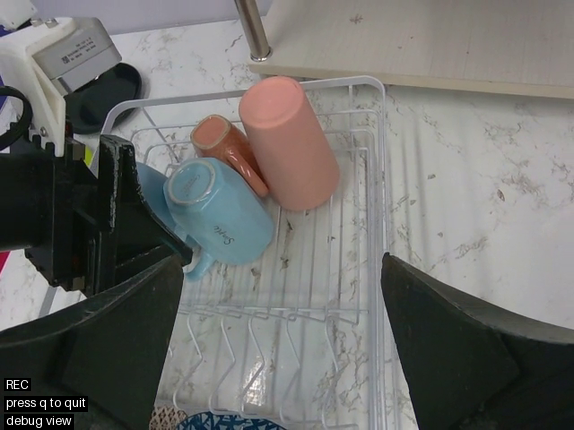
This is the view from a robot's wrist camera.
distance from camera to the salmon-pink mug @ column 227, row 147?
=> roughly 14.2 inches
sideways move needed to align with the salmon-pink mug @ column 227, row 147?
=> 2.2 inches to the left
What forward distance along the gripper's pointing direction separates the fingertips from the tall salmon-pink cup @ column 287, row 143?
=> roughly 6.5 inches
